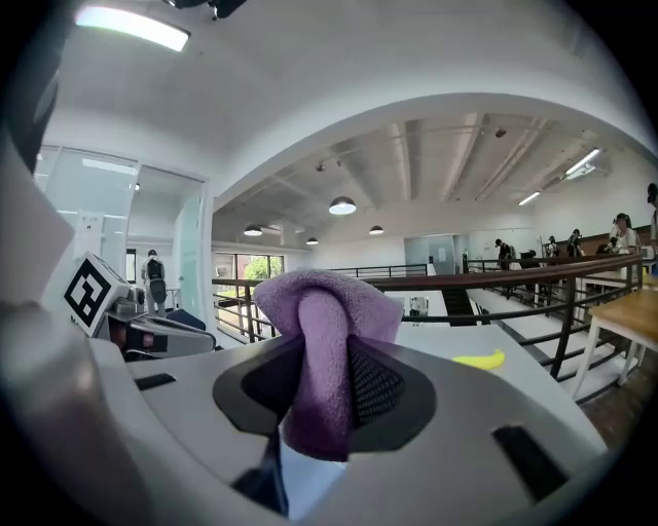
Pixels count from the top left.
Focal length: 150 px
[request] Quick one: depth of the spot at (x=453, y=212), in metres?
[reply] I'd say 4.627 m.
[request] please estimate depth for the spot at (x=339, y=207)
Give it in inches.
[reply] Its depth is about 111.8 in.
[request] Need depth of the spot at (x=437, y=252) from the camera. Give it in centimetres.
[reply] Maybe 518.5 cm.
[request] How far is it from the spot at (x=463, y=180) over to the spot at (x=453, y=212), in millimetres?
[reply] That's roughly 1270 mm.
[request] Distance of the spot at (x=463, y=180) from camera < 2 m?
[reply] No.
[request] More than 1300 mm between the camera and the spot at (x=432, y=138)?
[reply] Yes.
